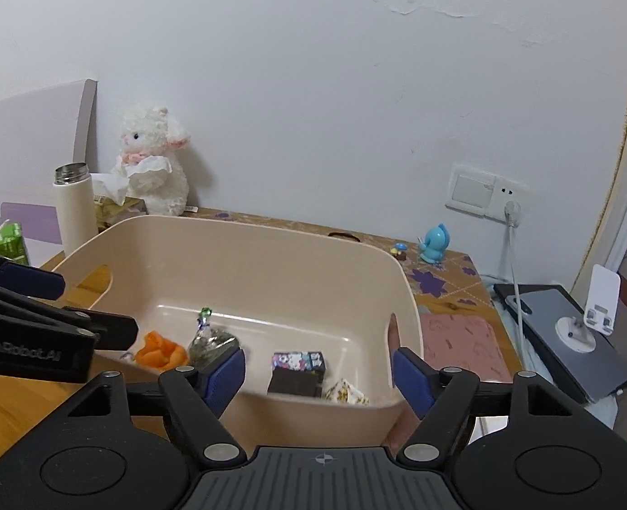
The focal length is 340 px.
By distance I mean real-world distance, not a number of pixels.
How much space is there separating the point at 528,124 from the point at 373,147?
317 mm

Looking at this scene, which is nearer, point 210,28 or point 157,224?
point 157,224

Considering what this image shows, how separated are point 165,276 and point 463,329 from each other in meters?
0.338

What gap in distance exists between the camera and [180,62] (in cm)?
56.0

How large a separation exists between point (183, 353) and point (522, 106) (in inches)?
26.69

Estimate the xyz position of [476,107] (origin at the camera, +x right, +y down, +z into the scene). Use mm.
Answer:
(297, -277, 533)

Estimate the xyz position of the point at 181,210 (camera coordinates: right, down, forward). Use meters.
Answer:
(-0.257, -0.089, 0.624)

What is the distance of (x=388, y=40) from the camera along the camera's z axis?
0.504 m

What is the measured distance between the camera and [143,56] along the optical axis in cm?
55.7

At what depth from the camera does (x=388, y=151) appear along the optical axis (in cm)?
60.0

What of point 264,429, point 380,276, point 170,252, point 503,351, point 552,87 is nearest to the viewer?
point 264,429

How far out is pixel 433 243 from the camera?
1.895ft

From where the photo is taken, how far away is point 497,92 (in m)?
0.511

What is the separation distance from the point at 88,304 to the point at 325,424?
368 millimetres

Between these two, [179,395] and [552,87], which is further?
[552,87]

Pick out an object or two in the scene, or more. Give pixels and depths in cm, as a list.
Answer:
- beige plastic bin (253, 247): 35.2 cm
- small printed box (299, 362): 30.9 cm
- yellow-patterned packet (346, 391): 30.2 cm
- phone stand (594, 315): 41.7 cm

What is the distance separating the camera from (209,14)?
20.07 inches

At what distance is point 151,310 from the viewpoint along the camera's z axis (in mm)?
373
